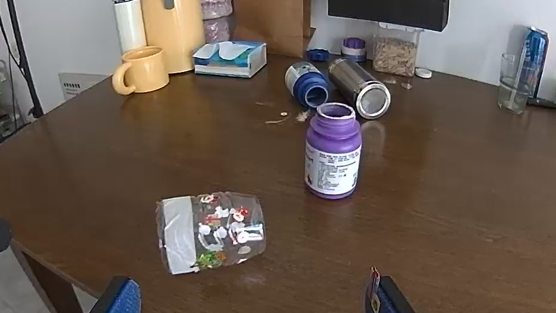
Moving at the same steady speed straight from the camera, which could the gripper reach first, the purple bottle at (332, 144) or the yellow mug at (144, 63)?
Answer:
The purple bottle
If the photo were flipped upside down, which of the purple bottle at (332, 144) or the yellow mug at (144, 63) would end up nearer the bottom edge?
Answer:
The yellow mug
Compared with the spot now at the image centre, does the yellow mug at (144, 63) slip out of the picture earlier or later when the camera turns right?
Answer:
Earlier
